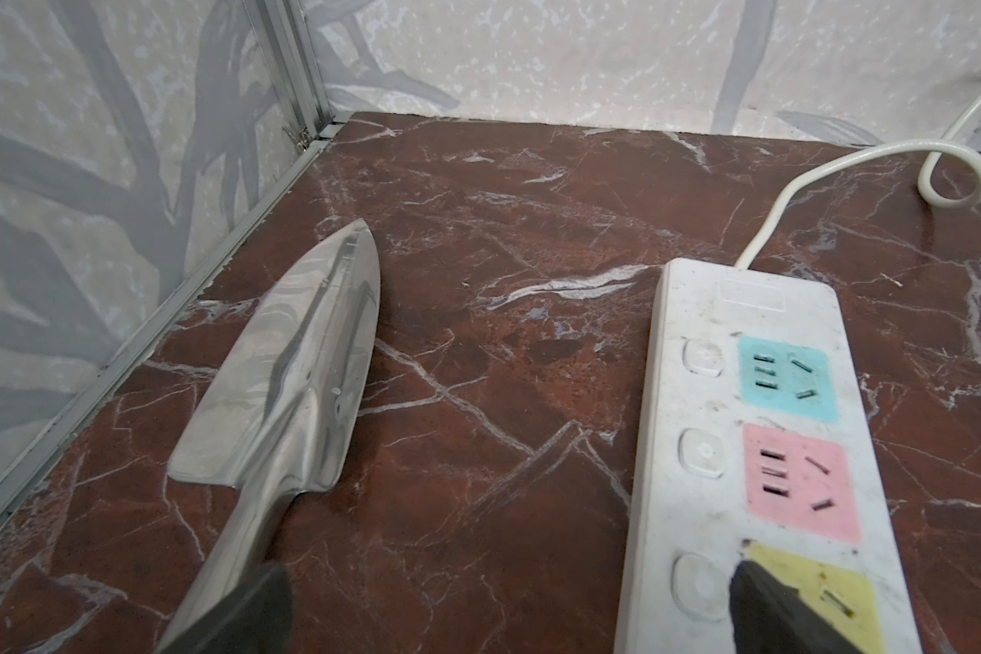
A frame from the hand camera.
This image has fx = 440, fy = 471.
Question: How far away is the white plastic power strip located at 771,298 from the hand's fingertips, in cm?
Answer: 18 centimeters

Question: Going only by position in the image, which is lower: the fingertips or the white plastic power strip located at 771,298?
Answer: the fingertips

